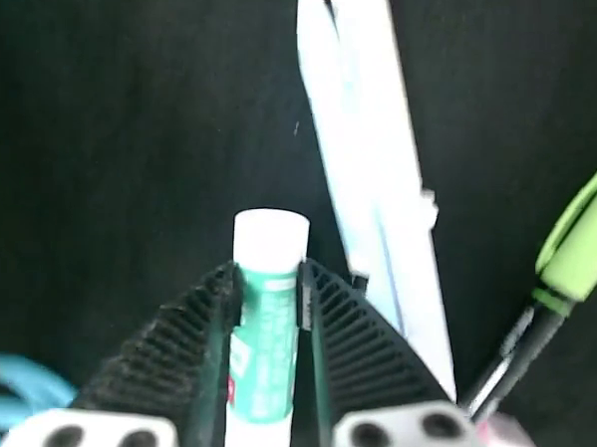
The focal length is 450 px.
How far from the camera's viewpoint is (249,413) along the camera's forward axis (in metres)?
0.128

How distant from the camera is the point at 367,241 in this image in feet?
0.408

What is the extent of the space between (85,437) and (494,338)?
0.381 feet

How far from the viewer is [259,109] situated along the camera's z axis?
0.401 feet

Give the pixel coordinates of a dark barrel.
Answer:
[518,355]

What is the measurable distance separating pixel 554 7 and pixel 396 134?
1.97 inches

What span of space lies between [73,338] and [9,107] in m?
0.073

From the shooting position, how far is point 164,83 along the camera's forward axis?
121 mm

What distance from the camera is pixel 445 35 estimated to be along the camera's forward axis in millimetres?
116

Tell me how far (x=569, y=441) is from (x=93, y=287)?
6.40 inches

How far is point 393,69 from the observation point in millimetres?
111

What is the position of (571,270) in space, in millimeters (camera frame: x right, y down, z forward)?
(73, 12, 122)

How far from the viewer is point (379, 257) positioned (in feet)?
0.409

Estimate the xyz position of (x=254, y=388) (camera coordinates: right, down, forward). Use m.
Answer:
(-0.012, 0.046, 0.126)

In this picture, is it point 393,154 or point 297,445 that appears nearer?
point 393,154

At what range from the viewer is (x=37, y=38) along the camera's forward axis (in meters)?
0.119

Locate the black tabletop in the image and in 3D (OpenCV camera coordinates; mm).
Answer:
(108, 116), at (-53, -30, 124)

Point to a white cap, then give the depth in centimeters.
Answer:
(271, 241), 11.8 centimeters

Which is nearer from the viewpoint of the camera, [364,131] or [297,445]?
[364,131]
